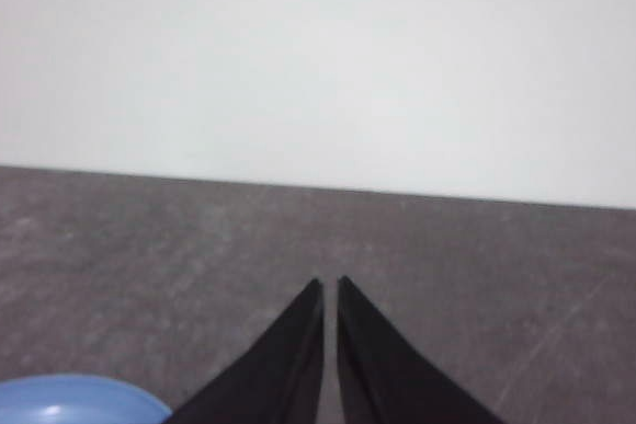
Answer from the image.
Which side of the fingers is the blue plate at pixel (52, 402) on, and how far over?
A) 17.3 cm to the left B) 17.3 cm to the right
A
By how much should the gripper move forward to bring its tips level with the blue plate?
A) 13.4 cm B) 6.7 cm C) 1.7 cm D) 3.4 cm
A
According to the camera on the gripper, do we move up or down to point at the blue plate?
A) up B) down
B
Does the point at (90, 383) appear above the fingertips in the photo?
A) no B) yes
A
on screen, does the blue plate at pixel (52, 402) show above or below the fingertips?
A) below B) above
A
